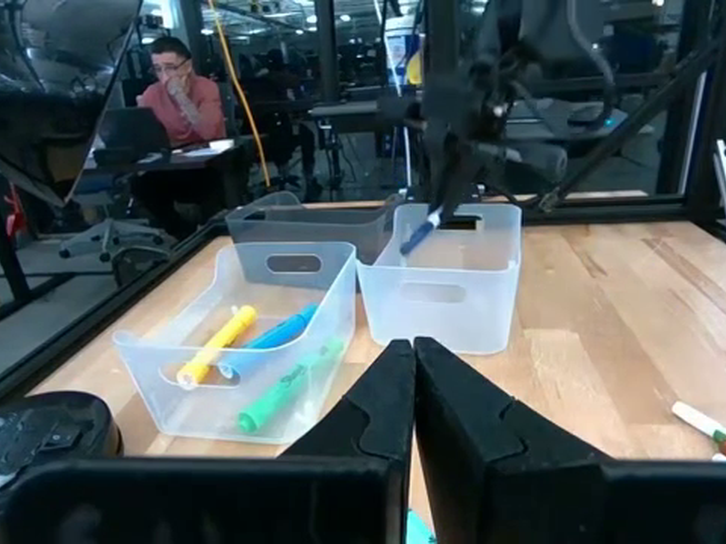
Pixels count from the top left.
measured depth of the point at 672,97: 62 cm
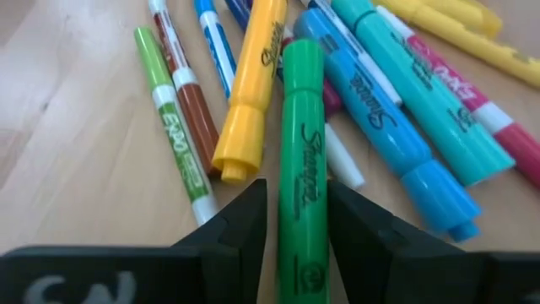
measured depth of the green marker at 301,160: 10 cm
